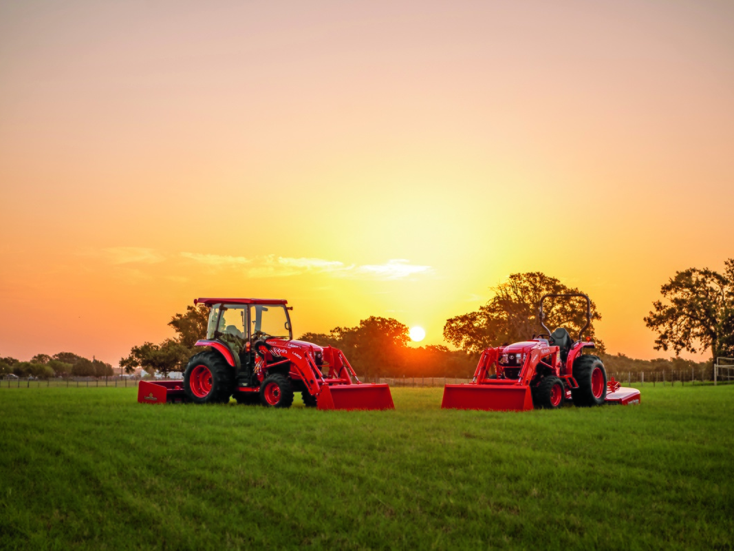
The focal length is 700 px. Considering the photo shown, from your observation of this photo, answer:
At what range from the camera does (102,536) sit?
6248mm

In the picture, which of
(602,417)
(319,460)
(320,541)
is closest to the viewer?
(320,541)

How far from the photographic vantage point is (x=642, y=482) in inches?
303

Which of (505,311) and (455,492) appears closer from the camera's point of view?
(455,492)

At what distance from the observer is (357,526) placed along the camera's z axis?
6273mm

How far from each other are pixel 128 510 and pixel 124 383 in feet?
246

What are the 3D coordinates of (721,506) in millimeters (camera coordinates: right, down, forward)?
(3489, 2274, 6839)

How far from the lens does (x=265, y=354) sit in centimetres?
1698

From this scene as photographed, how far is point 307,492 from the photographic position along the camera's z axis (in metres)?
7.31

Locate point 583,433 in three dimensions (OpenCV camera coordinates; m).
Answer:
(3.44, 2.52, 11.09)

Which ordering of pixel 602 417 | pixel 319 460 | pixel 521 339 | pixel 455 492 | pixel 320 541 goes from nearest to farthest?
pixel 320 541 < pixel 455 492 < pixel 319 460 < pixel 602 417 < pixel 521 339

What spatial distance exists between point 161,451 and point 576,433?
6349 millimetres

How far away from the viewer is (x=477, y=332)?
5502cm

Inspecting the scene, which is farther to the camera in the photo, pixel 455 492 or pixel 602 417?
pixel 602 417

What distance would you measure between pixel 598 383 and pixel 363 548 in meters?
14.2

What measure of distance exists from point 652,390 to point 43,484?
2691 cm

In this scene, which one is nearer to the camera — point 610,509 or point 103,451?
point 610,509

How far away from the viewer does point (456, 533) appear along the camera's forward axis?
6.07 metres

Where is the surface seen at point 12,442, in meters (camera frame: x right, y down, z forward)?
(-5.04, 2.37, 9.92)

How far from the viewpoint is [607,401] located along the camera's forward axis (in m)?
18.4

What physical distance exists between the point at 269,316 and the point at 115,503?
1078 centimetres

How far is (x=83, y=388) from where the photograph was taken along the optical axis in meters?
37.0

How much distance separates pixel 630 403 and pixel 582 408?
10.8ft
